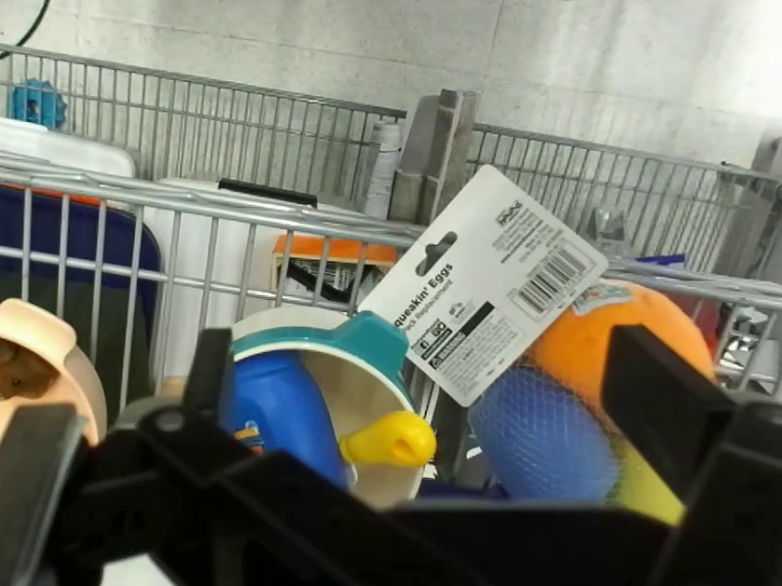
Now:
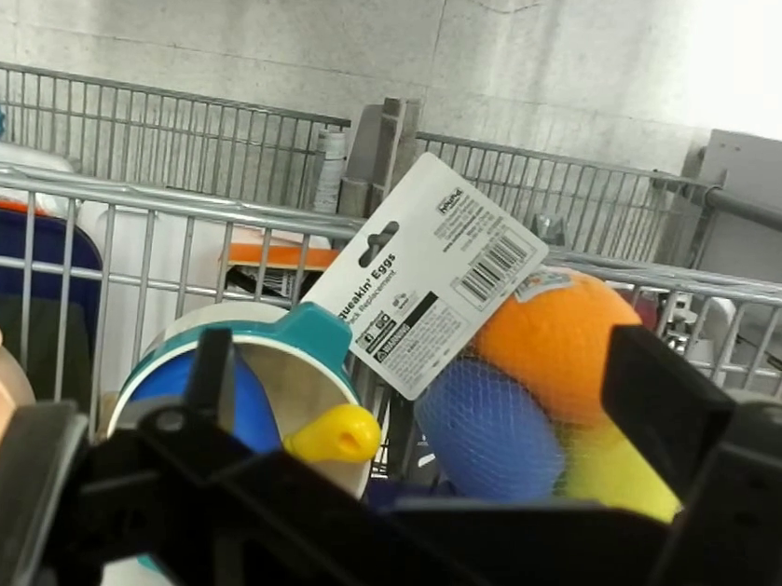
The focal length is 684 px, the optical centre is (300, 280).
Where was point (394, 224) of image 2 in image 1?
[452, 235]
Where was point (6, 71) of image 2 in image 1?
[69, 63]
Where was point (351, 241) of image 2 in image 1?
[409, 250]
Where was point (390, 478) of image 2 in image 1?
[438, 479]
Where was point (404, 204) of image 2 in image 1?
[462, 214]
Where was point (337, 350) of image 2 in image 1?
[394, 358]
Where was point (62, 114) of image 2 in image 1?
[122, 104]
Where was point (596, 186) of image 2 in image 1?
[660, 180]
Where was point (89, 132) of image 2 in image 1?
[147, 122]
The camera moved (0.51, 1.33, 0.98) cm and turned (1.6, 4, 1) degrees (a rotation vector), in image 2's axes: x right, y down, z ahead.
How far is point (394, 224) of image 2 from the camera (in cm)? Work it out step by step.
Match in image 1: (452, 235)
Lens distortion: small
With the camera's turn undone = (452, 235) rotated by (-1.6, -4, -1) degrees = (402, 252)
Disparity in y = 252 - 224 = 28 px
Pixels from centre = 252 - 280 = -28 px
Depth = (focal length · move down - pixels from centre · move ahead) / disparity = (684 · 1.33 - (-28) · 0.98) / 28 = (909.72 - (-27.44)) / 28 = 937.16 / 28 = 33.5 cm
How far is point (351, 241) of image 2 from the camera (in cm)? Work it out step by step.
Match in image 1: (409, 250)
Lens distortion: small
With the camera's turn undone = (409, 250) rotated by (-1.6, -4, -1) degrees = (360, 268)
Disparity in y = 268 - 241 = 27 px
Pixels from centre = 268 - 280 = -12 px
Depth = (focal length · move down - pixels from centre · move ahead) / disparity = (684 · 1.33 - (-12) · 0.98) / 27 = (909.72 - (-11.76)) / 27 = 921.48 / 27 = 34.1 cm
